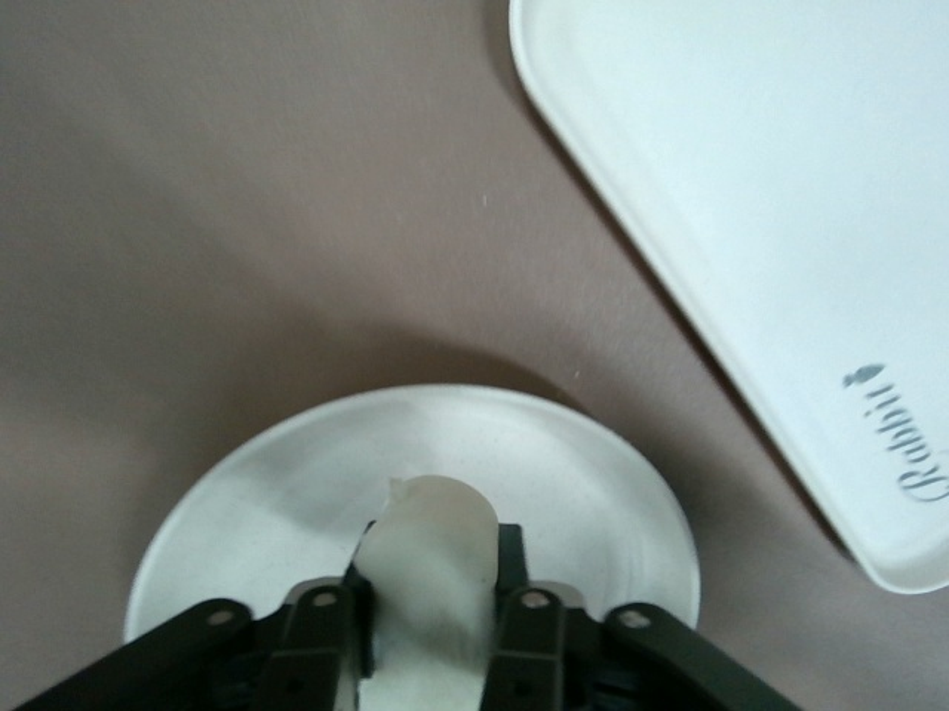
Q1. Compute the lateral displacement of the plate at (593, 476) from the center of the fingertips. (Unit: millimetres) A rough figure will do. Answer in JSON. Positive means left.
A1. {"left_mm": -50}

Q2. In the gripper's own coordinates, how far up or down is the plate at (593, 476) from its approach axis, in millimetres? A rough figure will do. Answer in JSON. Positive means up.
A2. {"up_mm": 19}

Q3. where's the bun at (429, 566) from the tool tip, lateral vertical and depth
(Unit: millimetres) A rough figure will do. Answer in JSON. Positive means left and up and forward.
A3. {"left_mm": 0, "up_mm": 21, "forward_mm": -39}

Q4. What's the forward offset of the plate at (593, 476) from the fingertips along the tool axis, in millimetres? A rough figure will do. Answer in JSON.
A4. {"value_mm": 37}

